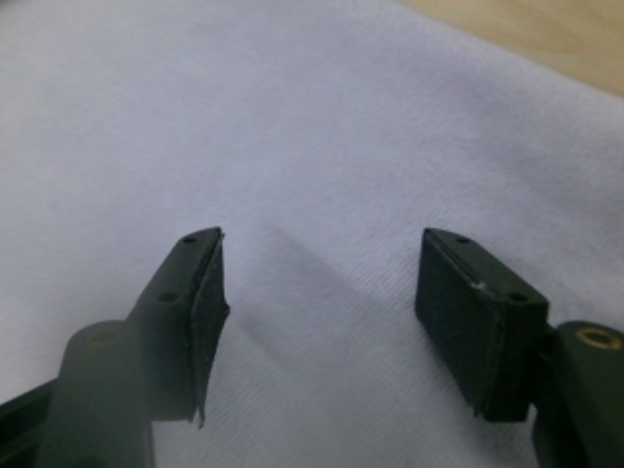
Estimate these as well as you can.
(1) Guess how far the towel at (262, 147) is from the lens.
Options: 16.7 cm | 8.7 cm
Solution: 16.7 cm
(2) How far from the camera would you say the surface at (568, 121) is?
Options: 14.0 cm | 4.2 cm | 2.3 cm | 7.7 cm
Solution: 14.0 cm
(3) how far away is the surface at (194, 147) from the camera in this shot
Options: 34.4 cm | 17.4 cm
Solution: 17.4 cm
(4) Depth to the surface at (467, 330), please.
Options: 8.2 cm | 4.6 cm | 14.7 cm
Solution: 8.2 cm
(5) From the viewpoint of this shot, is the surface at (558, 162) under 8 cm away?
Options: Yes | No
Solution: No
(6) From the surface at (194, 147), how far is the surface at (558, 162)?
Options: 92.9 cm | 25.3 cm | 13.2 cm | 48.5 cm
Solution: 13.2 cm
